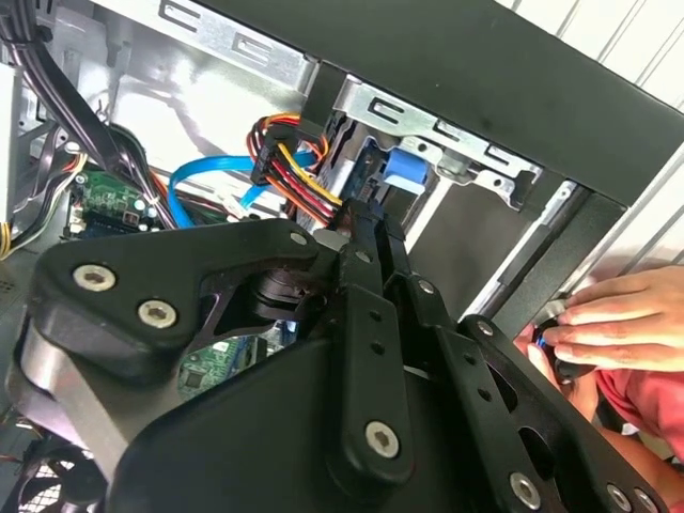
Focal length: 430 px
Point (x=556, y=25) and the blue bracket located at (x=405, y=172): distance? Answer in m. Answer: I'd say 0.213m.
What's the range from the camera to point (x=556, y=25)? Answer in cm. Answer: That's 28.7cm.
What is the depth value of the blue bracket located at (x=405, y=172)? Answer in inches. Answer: I'd estimate 6.5in.
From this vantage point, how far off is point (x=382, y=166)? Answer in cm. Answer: It's 16.9cm away.
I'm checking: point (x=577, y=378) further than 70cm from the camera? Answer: Nope.
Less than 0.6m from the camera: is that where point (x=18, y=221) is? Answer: Yep.
